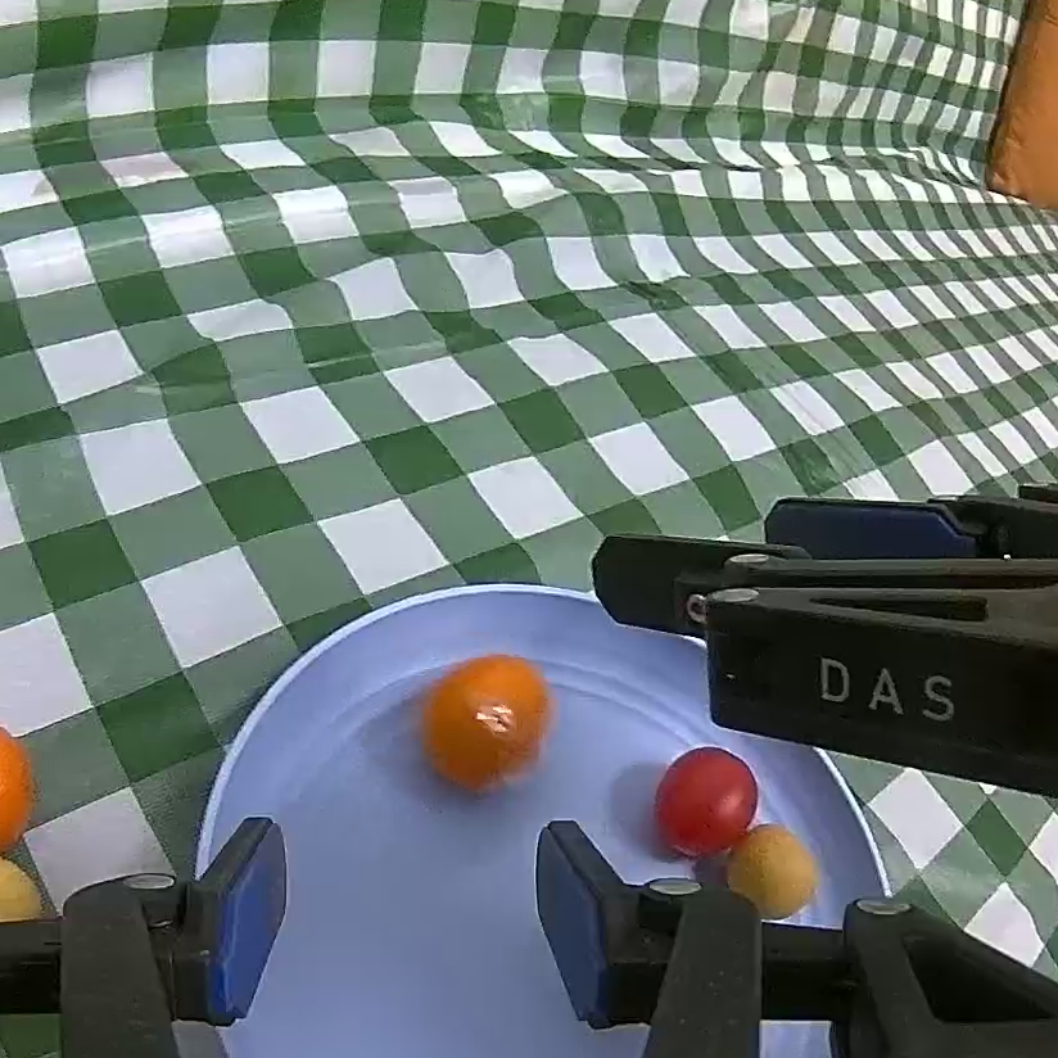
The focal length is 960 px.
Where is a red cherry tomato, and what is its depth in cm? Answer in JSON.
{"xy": [709, 787], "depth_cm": 25.9}
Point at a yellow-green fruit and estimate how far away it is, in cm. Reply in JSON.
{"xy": [773, 868], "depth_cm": 24.9}
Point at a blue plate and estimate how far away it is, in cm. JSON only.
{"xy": [410, 985], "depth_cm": 22.7}
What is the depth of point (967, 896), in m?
0.29
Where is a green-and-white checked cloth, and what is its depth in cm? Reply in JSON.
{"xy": [17, 236], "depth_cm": 34.0}
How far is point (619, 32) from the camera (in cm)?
50.7
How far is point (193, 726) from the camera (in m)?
0.26
